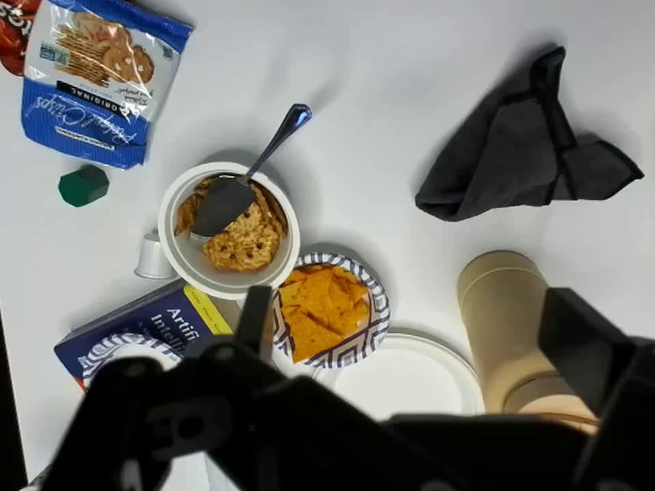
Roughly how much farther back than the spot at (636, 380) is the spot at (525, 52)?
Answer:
~38.2 centimetres
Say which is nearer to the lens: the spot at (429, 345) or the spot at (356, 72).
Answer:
The spot at (356, 72)
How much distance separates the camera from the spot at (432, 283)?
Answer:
~58.5 centimetres
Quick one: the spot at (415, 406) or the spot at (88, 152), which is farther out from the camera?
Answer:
The spot at (415, 406)
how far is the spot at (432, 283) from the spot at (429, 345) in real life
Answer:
~7.9 centimetres
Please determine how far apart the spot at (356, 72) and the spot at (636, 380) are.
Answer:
~45.6 centimetres
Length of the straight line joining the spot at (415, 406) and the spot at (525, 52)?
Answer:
~43.2 centimetres
